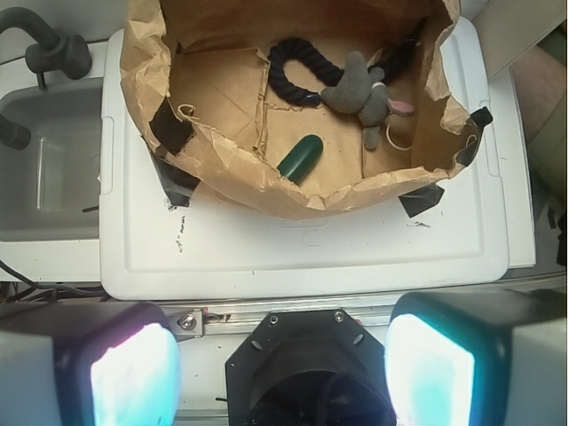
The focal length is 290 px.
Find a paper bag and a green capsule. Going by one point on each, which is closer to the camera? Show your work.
Paper bag: at (266, 191), depth ≈ 16.4 cm
Green capsule: at (301, 159), depth ≈ 27.6 cm
Compare the depths: 16.4 < 27.6
Closer to the camera: paper bag
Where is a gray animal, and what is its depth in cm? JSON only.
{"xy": [359, 93], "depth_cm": 25.8}
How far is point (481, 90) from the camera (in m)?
0.289
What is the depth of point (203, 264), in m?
0.287
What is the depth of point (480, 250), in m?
0.280
